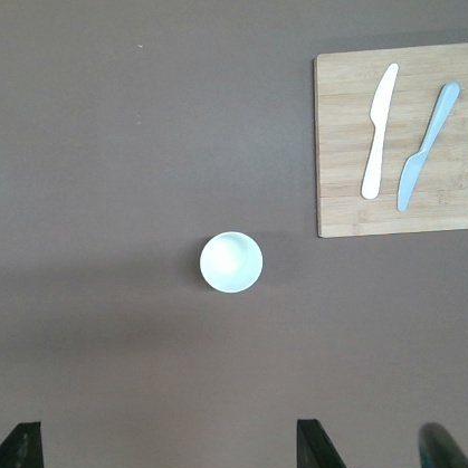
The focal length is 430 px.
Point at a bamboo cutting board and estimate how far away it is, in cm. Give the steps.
Position in the image: (461, 192)
Edge pixels: (430, 46), (441, 229)
Span in pixels = sqrt((441 - 430)^2 + (229 - 46)^2) = 183 px
Physical span: about 23.7 cm
Distance from the camera = focal length * physical span / span in pixels = 430 * 23.7 / 183 = 55.7 cm
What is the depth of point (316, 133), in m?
0.576
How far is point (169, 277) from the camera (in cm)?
62.1
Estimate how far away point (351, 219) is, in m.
0.588
